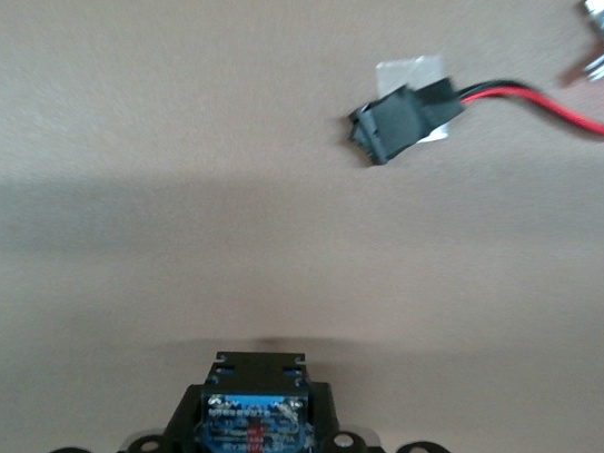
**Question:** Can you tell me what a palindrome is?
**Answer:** A palindrome is a word or phrase that reads the same forwards and backwards.

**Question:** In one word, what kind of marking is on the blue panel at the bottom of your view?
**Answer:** Text

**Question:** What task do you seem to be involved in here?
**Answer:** Possibly handling a wired connector

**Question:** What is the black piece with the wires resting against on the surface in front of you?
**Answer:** A whitish piece of tape

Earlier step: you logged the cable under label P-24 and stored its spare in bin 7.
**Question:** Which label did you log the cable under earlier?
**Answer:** You logged the cable under label P-24.

**Question:** What's the camera depth reading for the spot at pixel (317, 348)? Reply in plain English.
**Answer:** Around 17 cm.

